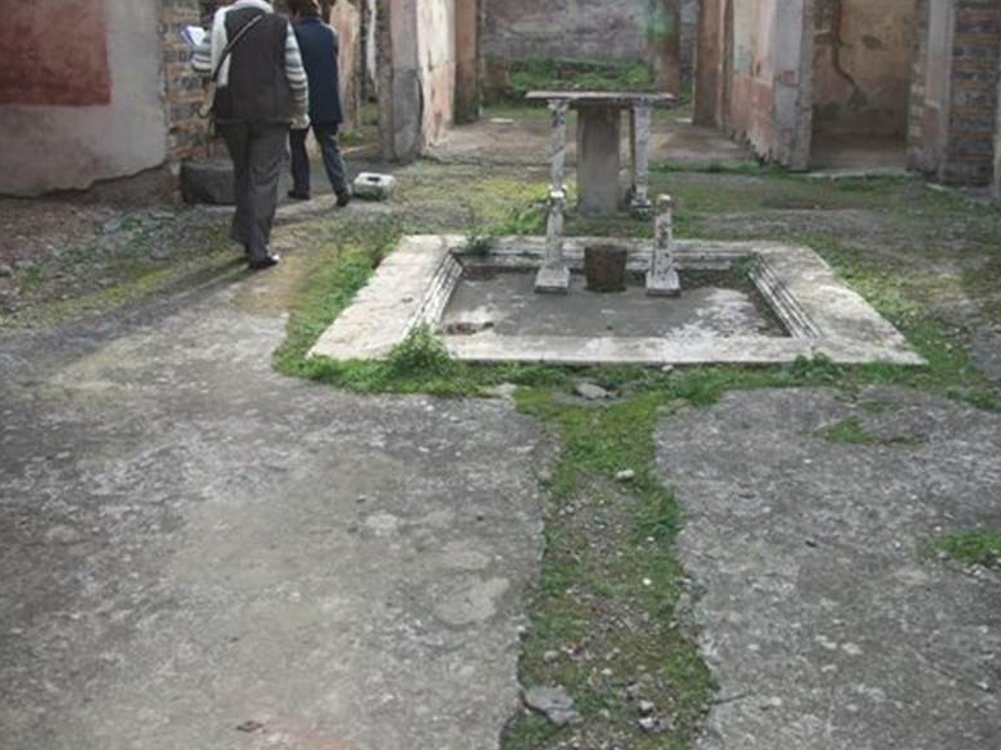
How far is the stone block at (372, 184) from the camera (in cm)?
932.8
